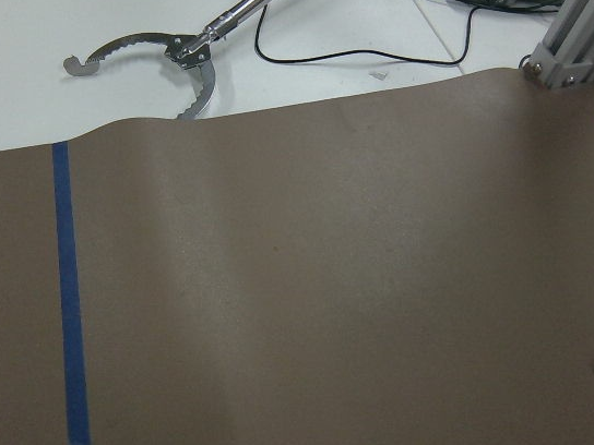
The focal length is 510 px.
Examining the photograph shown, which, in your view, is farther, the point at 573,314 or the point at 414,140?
the point at 414,140

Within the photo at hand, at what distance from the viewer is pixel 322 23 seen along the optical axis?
606 millimetres

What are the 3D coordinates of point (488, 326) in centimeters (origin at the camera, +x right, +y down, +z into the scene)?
(11.1, 6.1, 29.7)

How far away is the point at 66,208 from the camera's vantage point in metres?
0.316

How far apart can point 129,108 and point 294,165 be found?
238mm

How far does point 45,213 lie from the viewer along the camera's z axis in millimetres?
314

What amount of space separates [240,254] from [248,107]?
0.254 metres

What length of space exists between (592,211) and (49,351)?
352 mm

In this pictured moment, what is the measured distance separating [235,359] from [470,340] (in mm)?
133

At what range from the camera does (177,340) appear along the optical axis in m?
0.277

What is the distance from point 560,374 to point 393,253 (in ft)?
0.373

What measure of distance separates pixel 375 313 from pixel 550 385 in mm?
102

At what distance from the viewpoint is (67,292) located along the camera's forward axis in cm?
28.7

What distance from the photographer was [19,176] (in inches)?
12.85

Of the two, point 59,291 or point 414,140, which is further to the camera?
point 414,140

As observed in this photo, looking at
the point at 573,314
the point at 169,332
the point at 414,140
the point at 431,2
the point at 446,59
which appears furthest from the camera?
the point at 431,2

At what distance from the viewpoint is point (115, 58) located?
0.541 m

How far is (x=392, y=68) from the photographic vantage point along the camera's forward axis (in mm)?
573

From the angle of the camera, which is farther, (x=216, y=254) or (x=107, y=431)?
(x=216, y=254)

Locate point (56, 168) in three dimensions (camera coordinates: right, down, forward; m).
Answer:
(-0.158, -0.036, 0.332)

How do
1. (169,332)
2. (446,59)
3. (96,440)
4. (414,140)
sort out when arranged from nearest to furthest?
(96,440), (169,332), (414,140), (446,59)

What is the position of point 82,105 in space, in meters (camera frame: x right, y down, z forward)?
(-0.214, -0.117, 0.503)

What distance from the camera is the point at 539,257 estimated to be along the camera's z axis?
12.82 inches
